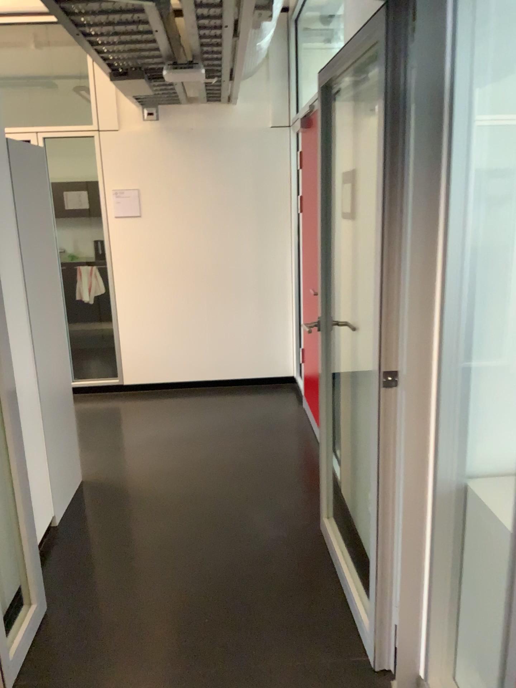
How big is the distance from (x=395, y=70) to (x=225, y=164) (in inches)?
125

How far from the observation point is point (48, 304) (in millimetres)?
2854

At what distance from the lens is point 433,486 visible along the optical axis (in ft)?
5.53

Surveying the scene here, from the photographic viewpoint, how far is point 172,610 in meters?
2.30

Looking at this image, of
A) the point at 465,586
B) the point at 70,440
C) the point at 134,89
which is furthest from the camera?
the point at 134,89

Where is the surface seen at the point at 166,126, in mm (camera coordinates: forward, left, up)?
(4539, 713, 1660)

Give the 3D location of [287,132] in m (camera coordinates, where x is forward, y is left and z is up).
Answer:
(4.63, -0.25, 1.65)

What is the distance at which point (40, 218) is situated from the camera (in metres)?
2.69

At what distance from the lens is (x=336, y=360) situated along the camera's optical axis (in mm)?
2721

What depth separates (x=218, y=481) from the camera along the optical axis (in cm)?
334

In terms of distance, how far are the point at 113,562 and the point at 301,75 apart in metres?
3.74

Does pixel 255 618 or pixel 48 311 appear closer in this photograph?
pixel 255 618

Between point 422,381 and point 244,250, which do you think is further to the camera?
point 244,250

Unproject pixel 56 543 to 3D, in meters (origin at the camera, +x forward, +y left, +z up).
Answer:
(2.76, 0.96, -0.99)

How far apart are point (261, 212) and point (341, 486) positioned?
2.65 meters

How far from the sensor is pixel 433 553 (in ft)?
5.75

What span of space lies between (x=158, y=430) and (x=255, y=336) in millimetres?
1284

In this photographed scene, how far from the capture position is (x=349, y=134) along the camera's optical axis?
2338 millimetres

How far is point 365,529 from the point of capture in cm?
245

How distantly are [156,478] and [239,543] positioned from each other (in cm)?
85

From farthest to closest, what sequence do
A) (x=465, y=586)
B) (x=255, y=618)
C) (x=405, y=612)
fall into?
(x=255, y=618) → (x=405, y=612) → (x=465, y=586)

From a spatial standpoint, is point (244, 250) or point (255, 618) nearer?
point (255, 618)

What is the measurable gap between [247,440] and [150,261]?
178 centimetres
